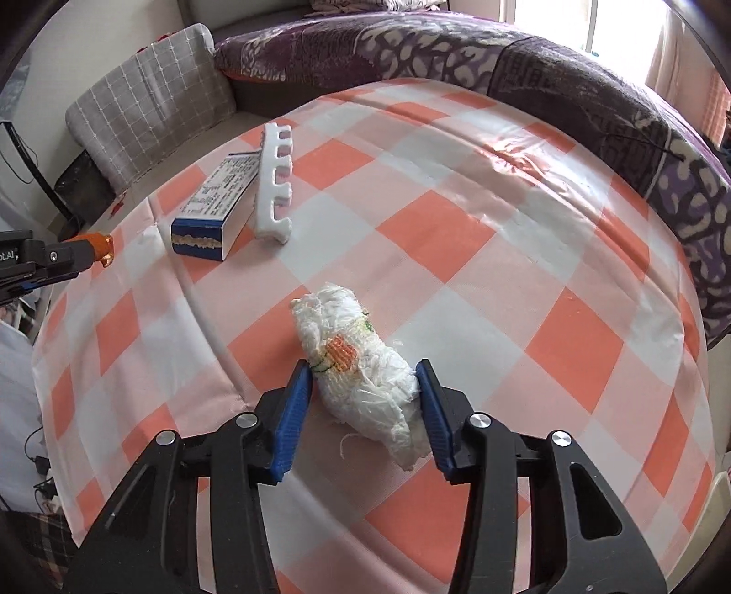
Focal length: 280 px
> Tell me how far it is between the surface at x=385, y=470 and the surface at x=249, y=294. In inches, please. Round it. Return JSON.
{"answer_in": 5}
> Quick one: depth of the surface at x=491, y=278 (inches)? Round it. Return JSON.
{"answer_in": 6}
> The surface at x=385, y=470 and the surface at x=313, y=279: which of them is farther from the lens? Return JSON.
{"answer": "surface at x=313, y=279"}
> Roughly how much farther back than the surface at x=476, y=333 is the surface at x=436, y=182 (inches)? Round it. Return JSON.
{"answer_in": 2}
